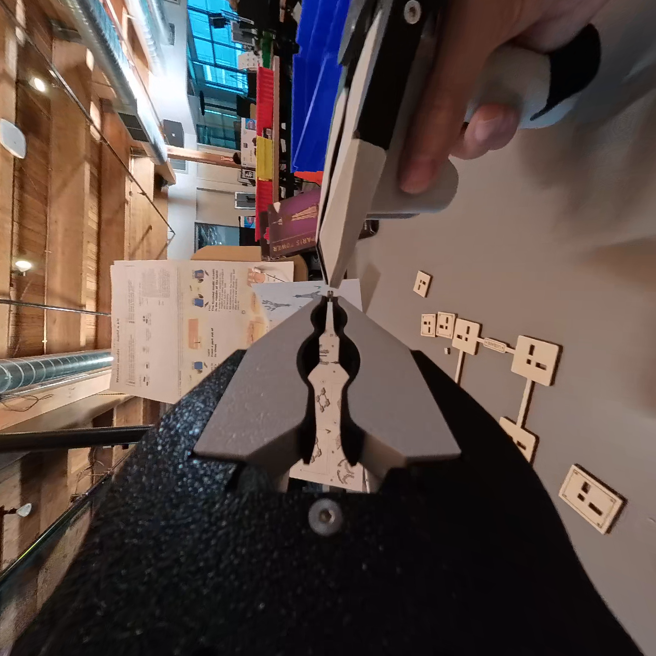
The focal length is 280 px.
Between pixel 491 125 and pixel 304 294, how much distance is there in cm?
31.2

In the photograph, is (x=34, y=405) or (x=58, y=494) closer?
(x=34, y=405)

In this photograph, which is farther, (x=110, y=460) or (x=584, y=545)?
(x=110, y=460)

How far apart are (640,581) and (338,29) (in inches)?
27.68

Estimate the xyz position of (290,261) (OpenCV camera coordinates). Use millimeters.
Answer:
(-63, -113, 468)

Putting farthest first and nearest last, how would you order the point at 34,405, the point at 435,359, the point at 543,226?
the point at 34,405 > the point at 435,359 > the point at 543,226

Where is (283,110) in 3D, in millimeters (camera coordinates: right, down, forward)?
(-303, -1464, 1856)

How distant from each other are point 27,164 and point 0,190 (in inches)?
39.77

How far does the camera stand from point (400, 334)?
334 millimetres

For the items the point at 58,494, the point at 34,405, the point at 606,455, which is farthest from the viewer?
the point at 58,494

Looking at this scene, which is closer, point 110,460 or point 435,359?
point 435,359

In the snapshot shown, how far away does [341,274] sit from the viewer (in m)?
0.14

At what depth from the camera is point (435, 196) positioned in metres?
0.13

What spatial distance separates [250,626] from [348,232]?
12.3 centimetres

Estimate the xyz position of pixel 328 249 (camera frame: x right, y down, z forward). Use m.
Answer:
(0.000, -0.039, 0.135)

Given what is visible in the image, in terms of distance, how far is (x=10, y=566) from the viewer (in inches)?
106.30

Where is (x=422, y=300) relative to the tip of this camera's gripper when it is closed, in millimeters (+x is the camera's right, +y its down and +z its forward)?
(100, -15, 139)

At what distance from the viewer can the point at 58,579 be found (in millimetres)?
3527

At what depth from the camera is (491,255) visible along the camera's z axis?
0.680 ft

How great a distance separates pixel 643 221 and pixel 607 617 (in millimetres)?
162

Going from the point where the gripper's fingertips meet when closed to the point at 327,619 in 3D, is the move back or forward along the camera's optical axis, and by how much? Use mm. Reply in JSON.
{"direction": "back", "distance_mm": 114}

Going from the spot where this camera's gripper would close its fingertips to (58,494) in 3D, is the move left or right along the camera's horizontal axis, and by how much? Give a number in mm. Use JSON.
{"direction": "left", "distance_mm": 3523}

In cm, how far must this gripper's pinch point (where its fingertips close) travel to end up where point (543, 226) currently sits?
14.3

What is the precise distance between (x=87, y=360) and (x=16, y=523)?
6.243 feet

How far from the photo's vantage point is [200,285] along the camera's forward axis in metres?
0.52

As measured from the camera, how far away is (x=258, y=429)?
0.229ft

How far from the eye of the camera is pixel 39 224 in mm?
3339
